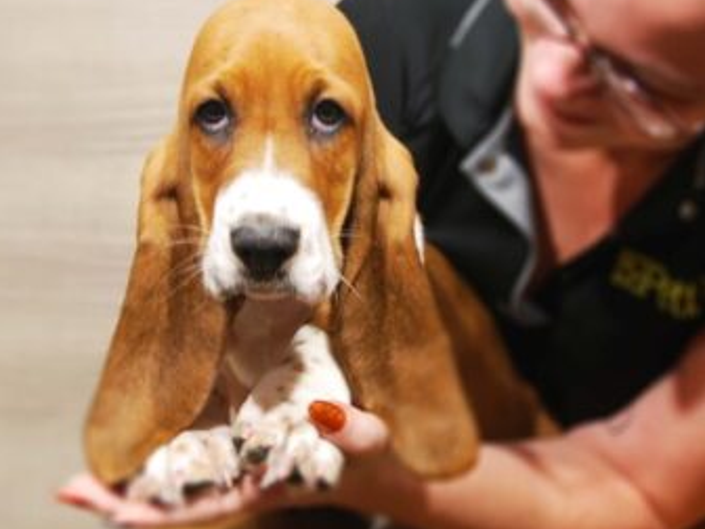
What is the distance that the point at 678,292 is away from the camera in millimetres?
1290

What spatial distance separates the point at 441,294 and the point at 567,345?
1.69 ft

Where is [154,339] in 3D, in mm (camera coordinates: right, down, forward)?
(-91, 34, 514)

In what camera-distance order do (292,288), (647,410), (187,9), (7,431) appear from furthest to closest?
(647,410) > (7,431) > (187,9) > (292,288)

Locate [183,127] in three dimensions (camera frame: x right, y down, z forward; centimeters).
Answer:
(-7, -6, 49)

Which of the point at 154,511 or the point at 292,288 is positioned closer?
the point at 292,288

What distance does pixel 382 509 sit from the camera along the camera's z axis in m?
1.31

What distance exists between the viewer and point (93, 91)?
0.66m

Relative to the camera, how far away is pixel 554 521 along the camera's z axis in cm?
148

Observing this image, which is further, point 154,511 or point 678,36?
point 678,36

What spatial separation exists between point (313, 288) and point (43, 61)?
33 cm

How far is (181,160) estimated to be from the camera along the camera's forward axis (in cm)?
48

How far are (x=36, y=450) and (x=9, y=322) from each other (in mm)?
137

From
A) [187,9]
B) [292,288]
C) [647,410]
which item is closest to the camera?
[292,288]

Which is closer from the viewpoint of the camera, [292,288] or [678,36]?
[292,288]

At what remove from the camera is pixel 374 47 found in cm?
53

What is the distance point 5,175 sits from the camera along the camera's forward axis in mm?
724

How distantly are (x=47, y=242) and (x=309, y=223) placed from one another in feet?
1.02

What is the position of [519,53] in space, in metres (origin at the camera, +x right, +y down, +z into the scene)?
(0.12, -0.15, 0.81)

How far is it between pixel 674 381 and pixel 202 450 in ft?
3.29

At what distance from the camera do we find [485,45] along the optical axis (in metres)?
0.78

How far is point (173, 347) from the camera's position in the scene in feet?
1.67

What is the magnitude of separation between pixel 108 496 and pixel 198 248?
0.87 feet
